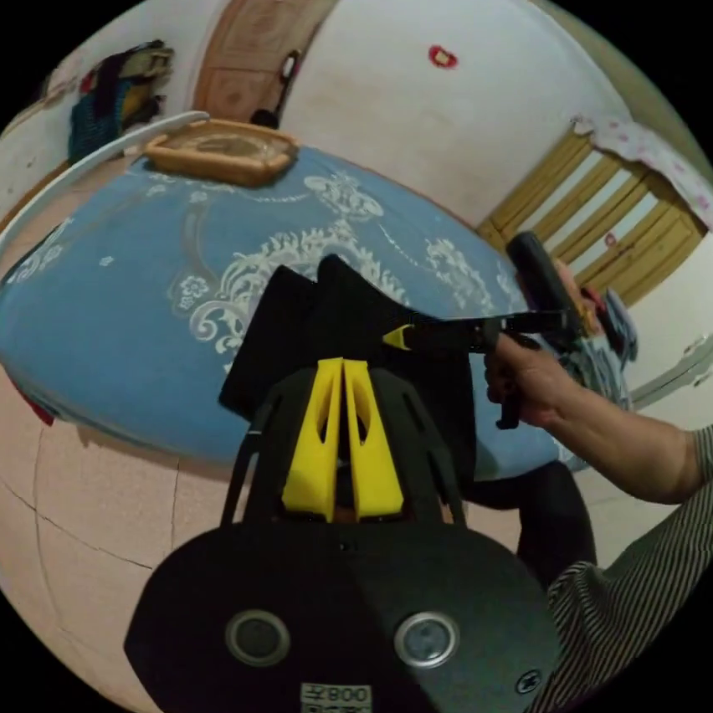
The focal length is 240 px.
- Straight-line distance, the surface at (x=506, y=294) to the surface at (x=215, y=225)?
[A] 115.2 cm
[B] 203.1 cm
[C] 358.0 cm
- A
- Straight-line distance, the surface at (x=271, y=195) to the surface at (x=171, y=384)?
[A] 57.1 cm
[B] 81.3 cm
[C] 40.1 cm
- A
- Straight-line distance, the surface at (x=293, y=193) to the surface at (x=519, y=218)?
[A] 196.5 cm
[B] 456.3 cm
[C] 299.4 cm
[D] 695.5 cm
- C
- how far away is the surface at (x=272, y=249) from the camera in this shot
[A] 20.7 cm
[B] 44.9 cm
- B
